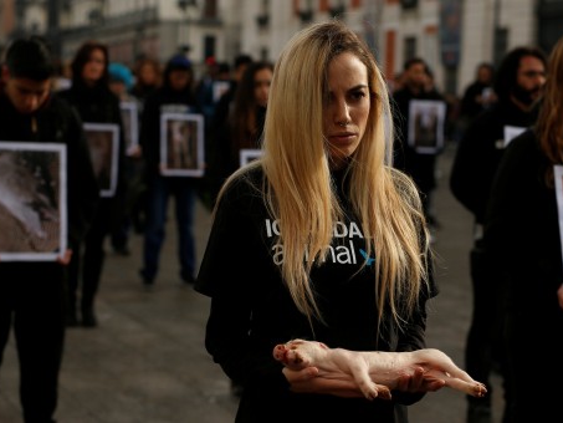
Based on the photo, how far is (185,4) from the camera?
4538 centimetres

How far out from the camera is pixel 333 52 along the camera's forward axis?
8.92 ft

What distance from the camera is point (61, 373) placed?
7194mm

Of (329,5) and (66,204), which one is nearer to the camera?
(66,204)

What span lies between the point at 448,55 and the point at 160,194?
33475mm

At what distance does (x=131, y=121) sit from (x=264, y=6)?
49656mm

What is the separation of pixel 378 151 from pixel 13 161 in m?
2.81

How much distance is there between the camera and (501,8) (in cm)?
4018

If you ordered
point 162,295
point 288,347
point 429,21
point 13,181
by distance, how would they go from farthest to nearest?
point 429,21, point 162,295, point 13,181, point 288,347

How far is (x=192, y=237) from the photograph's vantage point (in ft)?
34.8

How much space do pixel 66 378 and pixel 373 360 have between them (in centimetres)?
475

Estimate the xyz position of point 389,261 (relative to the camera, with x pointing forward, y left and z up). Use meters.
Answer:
(2.77, -0.24, -0.11)

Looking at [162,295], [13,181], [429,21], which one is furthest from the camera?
[429,21]

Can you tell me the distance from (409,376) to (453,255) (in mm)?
10318

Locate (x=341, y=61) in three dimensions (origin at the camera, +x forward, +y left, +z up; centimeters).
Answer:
(272, -13, 33)

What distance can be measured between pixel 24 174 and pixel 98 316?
394 centimetres

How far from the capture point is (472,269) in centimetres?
670

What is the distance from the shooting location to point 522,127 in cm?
661

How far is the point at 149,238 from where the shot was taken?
1053 cm

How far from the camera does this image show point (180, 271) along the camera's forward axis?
1081 centimetres

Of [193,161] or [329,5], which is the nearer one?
[193,161]

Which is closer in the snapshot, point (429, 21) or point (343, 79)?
point (343, 79)

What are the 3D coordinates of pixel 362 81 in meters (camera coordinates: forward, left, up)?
(2.76, -0.18, 0.29)
